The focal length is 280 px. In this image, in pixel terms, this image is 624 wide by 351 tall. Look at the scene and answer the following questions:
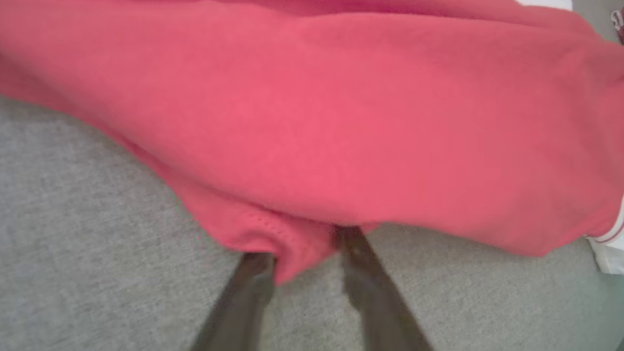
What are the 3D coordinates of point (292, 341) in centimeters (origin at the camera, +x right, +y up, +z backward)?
(-0.7, -6.4, -10.1)

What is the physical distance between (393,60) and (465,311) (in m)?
0.129

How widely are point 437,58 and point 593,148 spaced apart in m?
0.131

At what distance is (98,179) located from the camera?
3.51 inches

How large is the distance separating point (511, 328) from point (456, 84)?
142 millimetres

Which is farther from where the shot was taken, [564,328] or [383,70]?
[564,328]

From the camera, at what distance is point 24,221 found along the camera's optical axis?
3.12 inches

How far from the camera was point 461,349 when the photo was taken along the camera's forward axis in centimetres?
13.3

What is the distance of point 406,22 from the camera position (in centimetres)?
12.4

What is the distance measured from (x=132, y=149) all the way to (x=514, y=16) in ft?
0.645

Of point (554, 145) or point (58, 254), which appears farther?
point (554, 145)

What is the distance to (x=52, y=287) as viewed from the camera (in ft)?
0.256

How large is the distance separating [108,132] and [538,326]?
0.248 m

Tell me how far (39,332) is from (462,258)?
0.571 ft

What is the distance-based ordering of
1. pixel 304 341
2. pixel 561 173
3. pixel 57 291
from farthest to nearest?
1. pixel 561 173
2. pixel 304 341
3. pixel 57 291

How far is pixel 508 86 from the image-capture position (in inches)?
5.98

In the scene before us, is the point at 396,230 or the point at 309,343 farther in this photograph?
the point at 396,230

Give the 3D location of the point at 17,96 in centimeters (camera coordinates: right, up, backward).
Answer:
(-9.2, 2.5, -8.3)

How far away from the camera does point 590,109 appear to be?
16.6cm

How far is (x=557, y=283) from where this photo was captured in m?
0.176

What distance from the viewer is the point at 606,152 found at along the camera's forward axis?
0.574 ft

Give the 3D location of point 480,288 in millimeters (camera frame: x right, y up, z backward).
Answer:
(91, -61, -144)

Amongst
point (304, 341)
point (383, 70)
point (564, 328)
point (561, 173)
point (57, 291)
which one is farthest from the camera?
point (564, 328)
